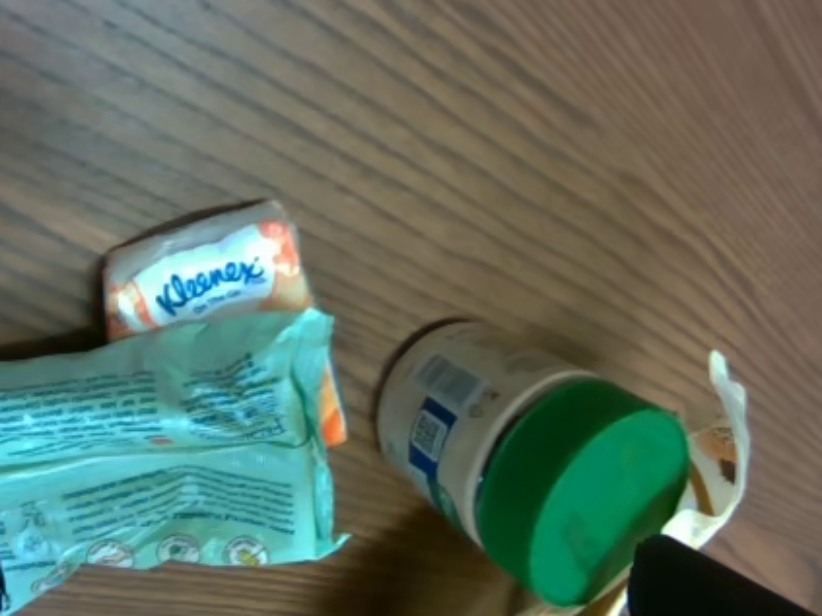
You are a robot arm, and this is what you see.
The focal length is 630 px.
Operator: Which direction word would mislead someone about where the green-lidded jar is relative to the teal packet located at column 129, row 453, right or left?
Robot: left
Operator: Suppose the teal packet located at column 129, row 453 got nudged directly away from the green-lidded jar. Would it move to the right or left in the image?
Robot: left
